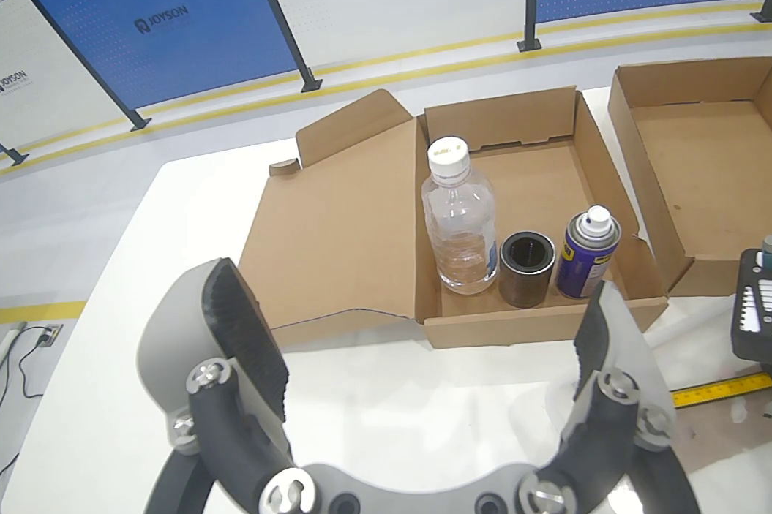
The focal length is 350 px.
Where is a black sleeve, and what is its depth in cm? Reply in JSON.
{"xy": [527, 257], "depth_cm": 34.0}
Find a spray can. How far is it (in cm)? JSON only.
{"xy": [586, 252], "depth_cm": 29.5}
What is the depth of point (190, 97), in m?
2.563
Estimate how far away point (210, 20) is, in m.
2.105
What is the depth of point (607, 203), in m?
0.389
